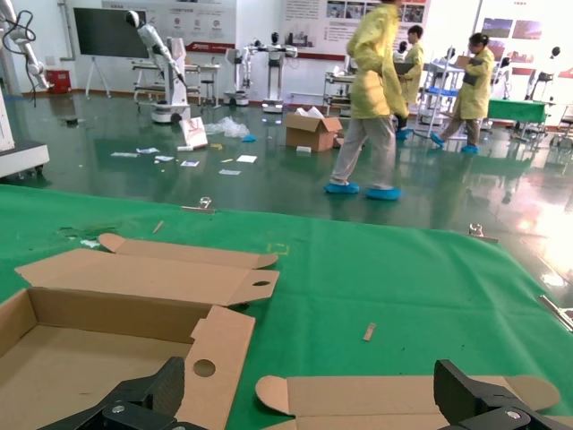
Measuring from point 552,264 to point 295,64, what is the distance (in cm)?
493.1

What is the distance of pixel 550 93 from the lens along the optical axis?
486.4cm

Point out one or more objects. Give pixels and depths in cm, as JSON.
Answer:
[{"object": "plain lid", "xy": [403, 394], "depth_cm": 36.6}]

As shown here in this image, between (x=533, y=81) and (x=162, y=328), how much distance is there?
6034 mm

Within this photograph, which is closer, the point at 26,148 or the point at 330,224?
the point at 330,224

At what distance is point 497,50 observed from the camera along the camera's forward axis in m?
4.86

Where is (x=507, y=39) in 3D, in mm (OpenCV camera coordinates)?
(3031, -2459, 4802)

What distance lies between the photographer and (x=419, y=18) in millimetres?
5035

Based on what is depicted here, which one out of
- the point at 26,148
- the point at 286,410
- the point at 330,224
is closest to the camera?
the point at 286,410

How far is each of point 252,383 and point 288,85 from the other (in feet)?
19.93

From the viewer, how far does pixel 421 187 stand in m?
3.23

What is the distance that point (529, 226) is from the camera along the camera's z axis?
2568mm

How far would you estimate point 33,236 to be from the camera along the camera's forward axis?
1.984 ft

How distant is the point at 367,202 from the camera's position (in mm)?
2898

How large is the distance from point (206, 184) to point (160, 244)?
252.8 centimetres

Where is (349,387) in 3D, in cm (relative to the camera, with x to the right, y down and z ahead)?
(6.5, 18.0, 37.0)

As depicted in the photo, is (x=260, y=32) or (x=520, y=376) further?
(x=260, y=32)

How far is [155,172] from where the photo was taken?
3.24 meters
